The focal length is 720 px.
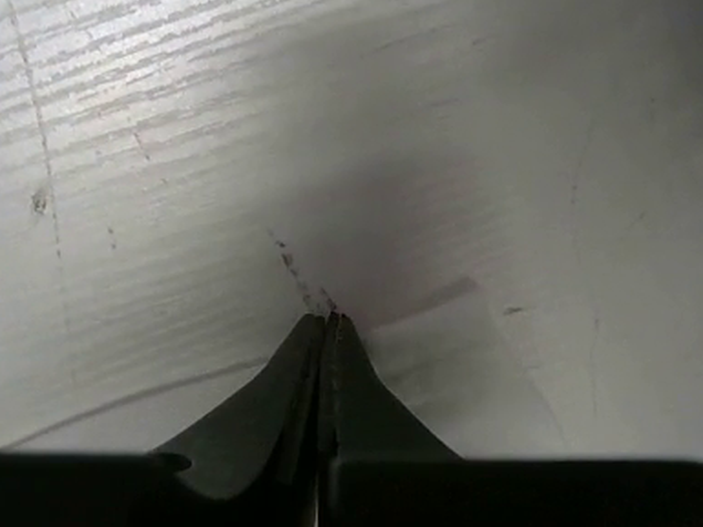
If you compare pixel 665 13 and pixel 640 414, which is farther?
pixel 640 414

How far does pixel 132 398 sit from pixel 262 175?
0.181ft

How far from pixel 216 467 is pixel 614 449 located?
0.391 feet

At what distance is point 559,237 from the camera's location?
0.492 ft

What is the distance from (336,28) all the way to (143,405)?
0.287ft

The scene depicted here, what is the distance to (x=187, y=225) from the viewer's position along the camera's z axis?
14.3 cm

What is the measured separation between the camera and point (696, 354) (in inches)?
6.29

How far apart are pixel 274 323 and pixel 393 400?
5.7cm

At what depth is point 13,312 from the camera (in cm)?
14.5

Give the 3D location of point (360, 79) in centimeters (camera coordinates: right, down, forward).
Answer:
(0.2, -3.6, 13.9)

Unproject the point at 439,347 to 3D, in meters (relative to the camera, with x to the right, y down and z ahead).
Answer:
(0.019, 0.018, 0.154)

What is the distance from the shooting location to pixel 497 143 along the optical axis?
0.144m

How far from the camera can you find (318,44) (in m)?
0.136

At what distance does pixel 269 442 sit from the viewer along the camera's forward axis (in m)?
0.083

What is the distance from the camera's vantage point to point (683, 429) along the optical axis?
164 millimetres

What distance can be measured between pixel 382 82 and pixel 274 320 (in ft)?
0.174

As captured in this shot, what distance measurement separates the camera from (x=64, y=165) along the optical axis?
5.45 inches

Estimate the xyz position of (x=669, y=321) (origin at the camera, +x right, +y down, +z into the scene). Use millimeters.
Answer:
(70, 13, 157)

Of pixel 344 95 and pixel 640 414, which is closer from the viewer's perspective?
pixel 344 95

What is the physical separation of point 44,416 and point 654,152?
0.457ft
